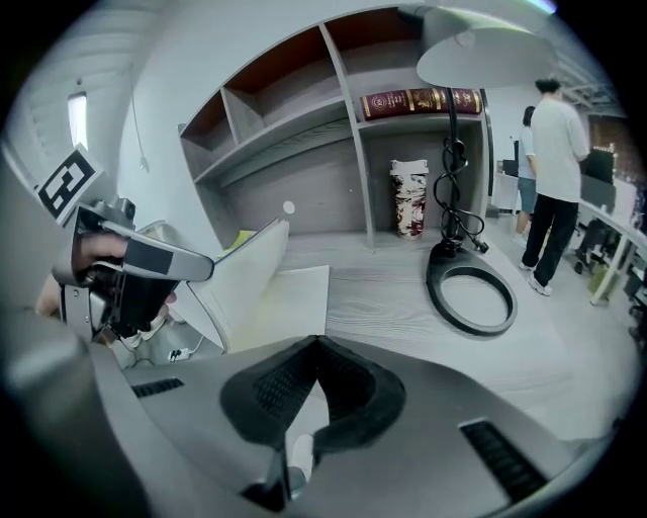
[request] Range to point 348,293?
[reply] I'd estimate 25.2cm.
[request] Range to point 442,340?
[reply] I'd estimate 14.2cm.
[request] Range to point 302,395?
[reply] I'd estimate 8.1cm.
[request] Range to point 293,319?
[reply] I'd estimate 23.2cm.
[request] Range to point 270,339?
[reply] I'd estimate 20.7cm.
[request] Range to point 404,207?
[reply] I'd estimate 31.8cm.
